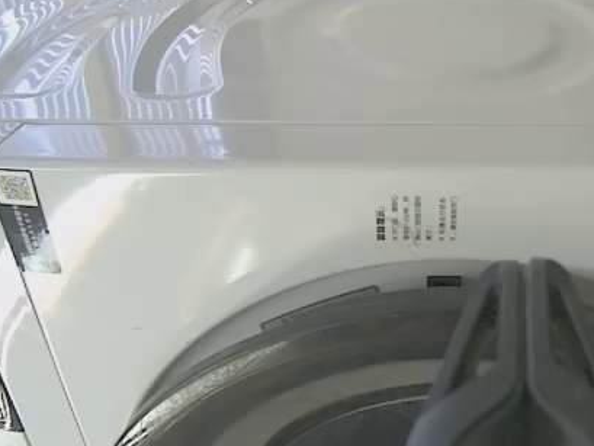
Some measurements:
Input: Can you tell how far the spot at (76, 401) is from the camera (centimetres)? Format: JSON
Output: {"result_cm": 48.0}
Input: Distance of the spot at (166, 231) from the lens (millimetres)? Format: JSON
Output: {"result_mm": 407}
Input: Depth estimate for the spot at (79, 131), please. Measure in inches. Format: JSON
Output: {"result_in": 16.5}
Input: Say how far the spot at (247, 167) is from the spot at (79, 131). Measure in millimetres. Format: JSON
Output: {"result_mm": 100}
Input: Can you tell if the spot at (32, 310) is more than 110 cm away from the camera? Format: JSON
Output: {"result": false}
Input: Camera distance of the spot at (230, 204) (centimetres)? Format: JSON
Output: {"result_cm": 39.1}
